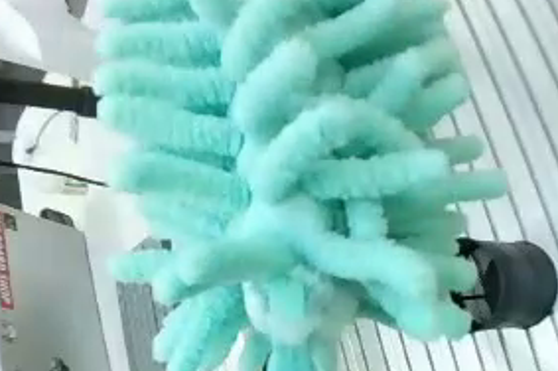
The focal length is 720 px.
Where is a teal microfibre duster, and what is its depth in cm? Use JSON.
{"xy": [279, 74], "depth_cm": 11.2}
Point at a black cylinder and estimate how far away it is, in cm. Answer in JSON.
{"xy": [515, 295], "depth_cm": 48.0}
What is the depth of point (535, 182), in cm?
52.1
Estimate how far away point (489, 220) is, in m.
0.56
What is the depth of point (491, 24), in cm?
55.8
